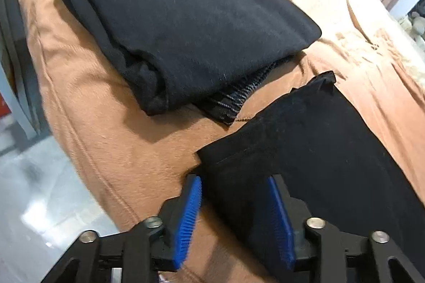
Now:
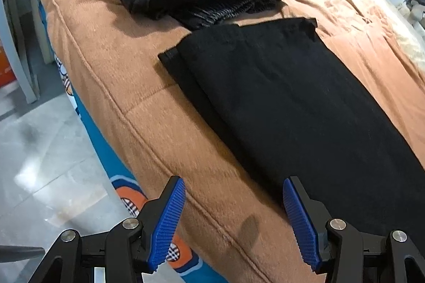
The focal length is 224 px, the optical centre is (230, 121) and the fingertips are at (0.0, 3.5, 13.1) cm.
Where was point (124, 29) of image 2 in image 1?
[139, 130]
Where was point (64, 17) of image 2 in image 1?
[62, 104]
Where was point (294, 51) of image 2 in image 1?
[315, 122]
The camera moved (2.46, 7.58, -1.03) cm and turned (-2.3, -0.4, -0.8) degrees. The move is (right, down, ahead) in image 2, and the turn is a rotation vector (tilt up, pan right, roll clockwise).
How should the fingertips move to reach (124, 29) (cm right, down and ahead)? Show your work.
Match in image 1: (139, 130)
Lens distortion: too large to triangulate
Estimated depth ≈ 15.7 cm
Right of the camera ≈ -8.7 cm
Down from the camera ≈ -7.6 cm
From the fingertips = (right, down, depth) − fingertips = (-8.7, -7.6, 15.7) − (0.0, 3.5, 13.1) = (-8.7, -11.1, 2.6) cm
Between the fingers? no
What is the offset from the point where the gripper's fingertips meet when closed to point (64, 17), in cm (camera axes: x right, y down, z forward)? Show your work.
Match in image 1: (62, 104)
Lens distortion: too large to triangulate
Estimated depth ≈ 14.4 cm
Right of the camera ≈ -15.0 cm
Down from the camera ≈ -9.5 cm
From the fingertips = (right, down, depth) − fingertips = (-15.0, -9.5, 14.4) − (0.0, 3.5, 13.1) = (-15.0, -13.0, 1.3) cm
Between the fingers? no
